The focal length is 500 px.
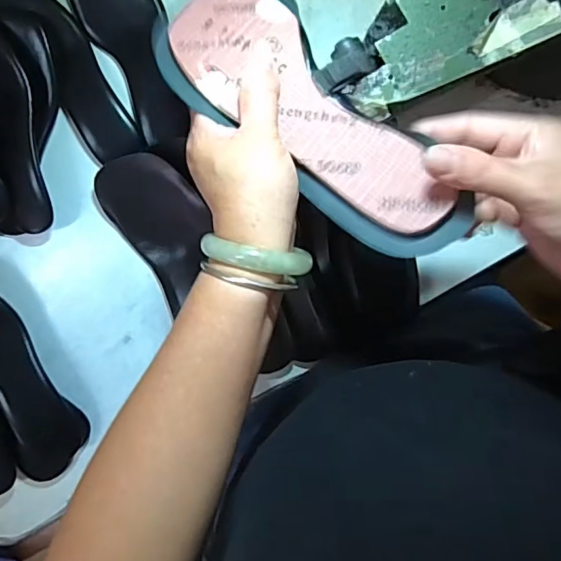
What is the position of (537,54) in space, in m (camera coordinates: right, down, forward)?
(0.230, -0.207, 0.460)

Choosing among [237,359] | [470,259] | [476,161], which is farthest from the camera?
[470,259]

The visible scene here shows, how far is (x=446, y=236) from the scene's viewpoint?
30.0 cm

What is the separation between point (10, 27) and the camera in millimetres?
431

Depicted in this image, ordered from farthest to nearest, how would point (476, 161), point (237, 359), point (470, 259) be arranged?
point (470, 259) → point (237, 359) → point (476, 161)

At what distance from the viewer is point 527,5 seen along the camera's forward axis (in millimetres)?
308

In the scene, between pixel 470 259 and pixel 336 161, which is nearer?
pixel 336 161

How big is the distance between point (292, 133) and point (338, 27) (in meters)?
0.248

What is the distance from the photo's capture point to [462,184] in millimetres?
275

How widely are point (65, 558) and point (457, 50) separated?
370 mm

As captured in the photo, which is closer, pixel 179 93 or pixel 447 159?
pixel 447 159

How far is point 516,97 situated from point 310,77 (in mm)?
283

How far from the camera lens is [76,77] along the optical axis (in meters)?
0.462

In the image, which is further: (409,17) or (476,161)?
(409,17)

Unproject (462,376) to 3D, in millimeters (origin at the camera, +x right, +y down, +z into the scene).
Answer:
(121, 62, 368)

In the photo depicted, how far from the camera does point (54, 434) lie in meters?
0.509

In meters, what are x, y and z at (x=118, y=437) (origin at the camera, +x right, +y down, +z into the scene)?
(-0.095, 0.089, 0.295)

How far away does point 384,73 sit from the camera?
0.315 metres

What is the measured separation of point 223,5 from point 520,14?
18.8 cm

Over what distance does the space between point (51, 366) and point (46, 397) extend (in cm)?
3.0

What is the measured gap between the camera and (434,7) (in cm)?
30.9

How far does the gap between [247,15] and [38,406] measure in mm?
415

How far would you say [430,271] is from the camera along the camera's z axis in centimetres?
51.7
